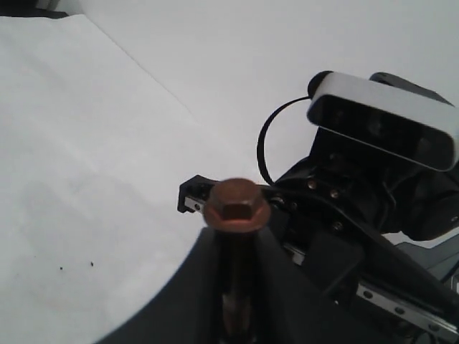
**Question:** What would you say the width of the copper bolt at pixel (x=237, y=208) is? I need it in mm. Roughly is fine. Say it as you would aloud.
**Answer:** Nineteen millimetres

